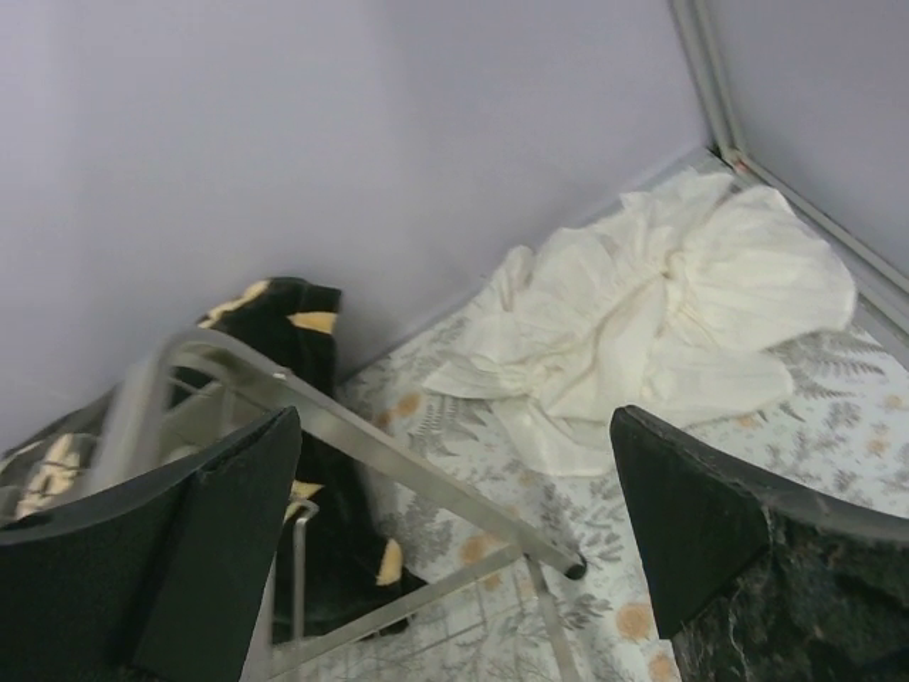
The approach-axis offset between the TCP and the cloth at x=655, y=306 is 11.8 inches.
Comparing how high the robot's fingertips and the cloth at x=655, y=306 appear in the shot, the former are lower.
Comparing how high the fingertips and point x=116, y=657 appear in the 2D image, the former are higher.
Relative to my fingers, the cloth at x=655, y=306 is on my right.
